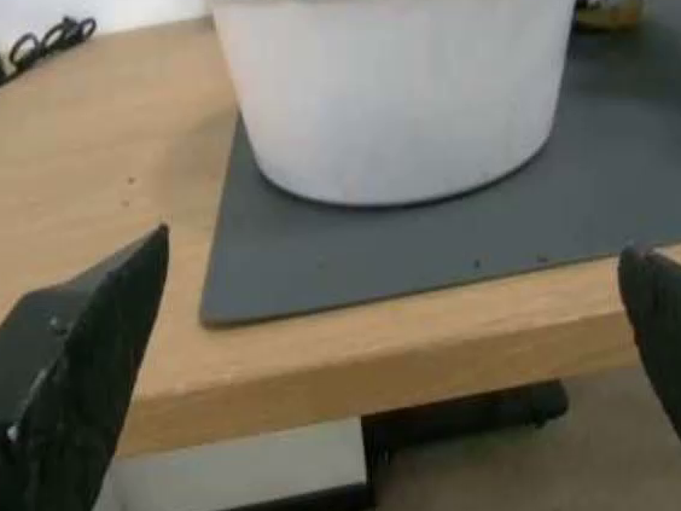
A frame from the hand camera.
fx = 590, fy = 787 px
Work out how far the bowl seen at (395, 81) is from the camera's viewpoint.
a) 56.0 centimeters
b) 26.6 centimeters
b)

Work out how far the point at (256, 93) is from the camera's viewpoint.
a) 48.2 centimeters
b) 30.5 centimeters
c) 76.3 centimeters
b)

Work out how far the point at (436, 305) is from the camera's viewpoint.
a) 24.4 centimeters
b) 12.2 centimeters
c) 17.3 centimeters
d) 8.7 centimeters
a)

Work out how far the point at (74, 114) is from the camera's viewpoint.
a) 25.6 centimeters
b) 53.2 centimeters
b)

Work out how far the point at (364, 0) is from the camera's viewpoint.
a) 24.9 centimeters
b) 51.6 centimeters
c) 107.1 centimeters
a)

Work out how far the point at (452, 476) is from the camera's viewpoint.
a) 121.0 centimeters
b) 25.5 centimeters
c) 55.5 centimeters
a)

